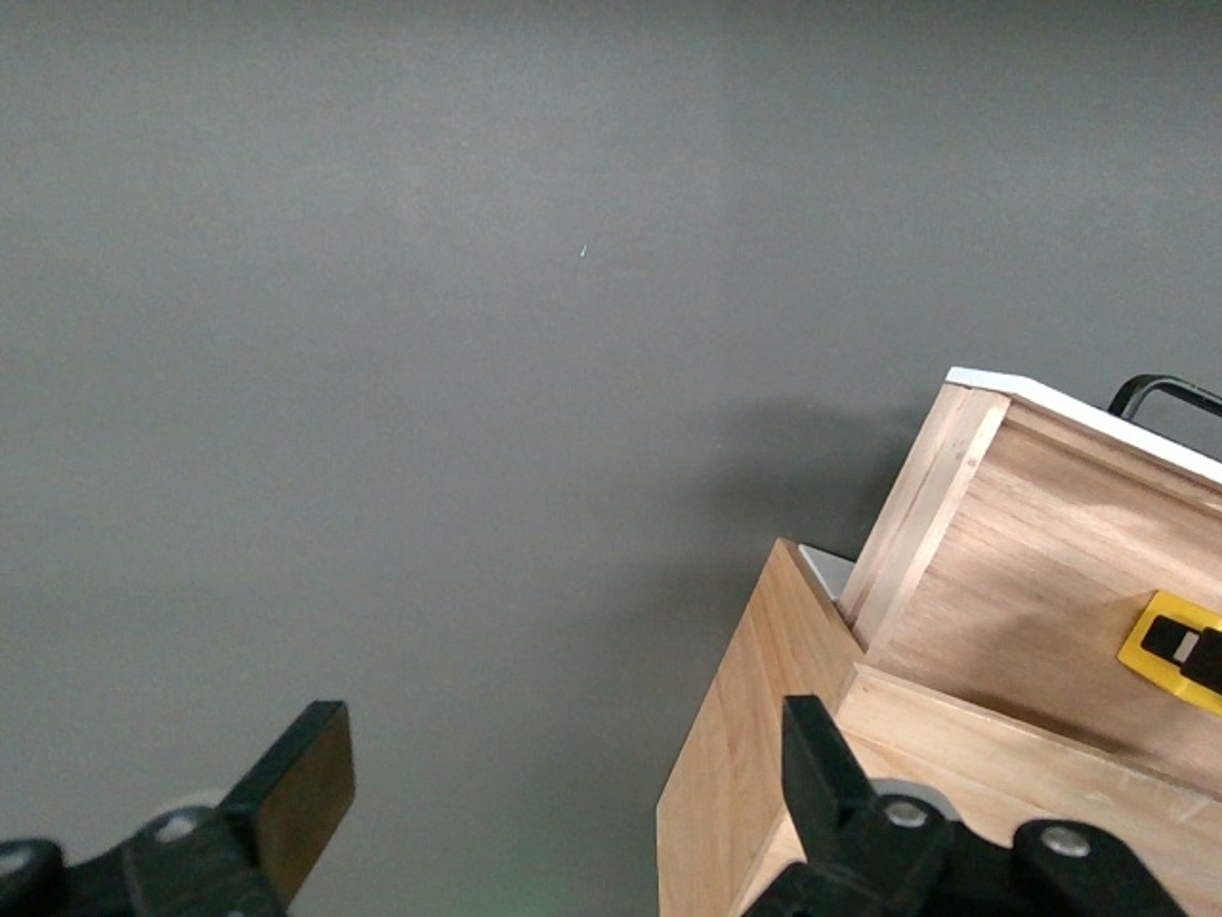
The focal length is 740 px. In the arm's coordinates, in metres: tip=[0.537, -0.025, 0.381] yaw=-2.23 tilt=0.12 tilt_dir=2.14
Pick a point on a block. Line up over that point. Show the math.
Block: at (1156, 648)
Where the gripper would land: (623, 446)
Offset right in the image ≈ 0.295 m
Offset up in the image ≈ -0.088 m
Image right, in the arm's axes = (cos(yaw), sin(yaw)) = (cos(-2.23), sin(-2.23)) = (-0.612, -0.790)
Image up, in the arm's axes = (-sin(yaw), cos(yaw)) = (0.790, -0.612)
Move = offset right × image right + offset up × image up = 0.295 × (-0.612, -0.790) + (-0.088) × (0.790, -0.612) = (-0.250, -0.179) m
New position = tip + move = (0.537, -0.025) + (-0.250, -0.179) = (0.287, -0.204) m
Length of the move = √((-0.250)² + (-0.179)²) = 0.307 m
Lined up before moving (within 0.02 m)? 0.307 ≥ 0.02, so no
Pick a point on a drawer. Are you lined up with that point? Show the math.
Drawer: at (1041, 575)
Where the gripper would land: (623, 446)
Offset right in the image ≈ 0.237 m
Offset up in the image ≈ -0.051 m
Image right, in the arm's axes = (cos(yaw), sin(yaw)) = (cos(-2.23), sin(-2.23)) = (-0.612, -0.790)
Image up, in the arm's axes = (-sin(yaw), cos(yaw)) = (0.790, -0.612)
Move = offset right × image right + offset up × image up = 0.237 × (-0.612, -0.790) + (-0.051) × (0.790, -0.612) = (-0.185, -0.156) m
New position = tip + move = (0.537, -0.025) + (-0.185, -0.156) = (0.352, -0.181) m
Length of the move = √((-0.185)² + (-0.156)²) = 0.242 m
Lined up (within 0.02 m)? 0.242 ≥ 0.02, so no
